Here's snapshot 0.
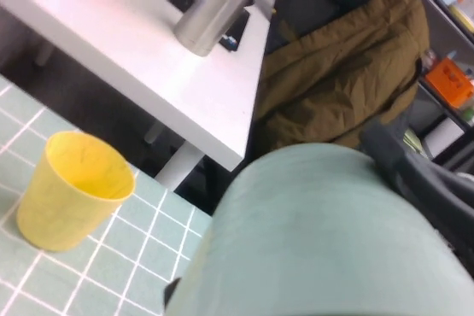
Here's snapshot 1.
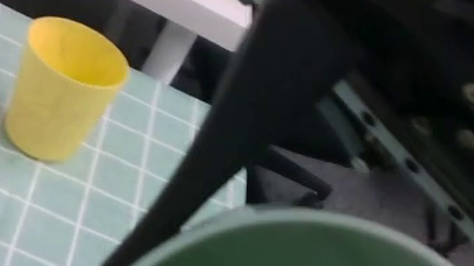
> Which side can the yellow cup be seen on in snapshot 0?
left
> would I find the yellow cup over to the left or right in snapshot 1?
left
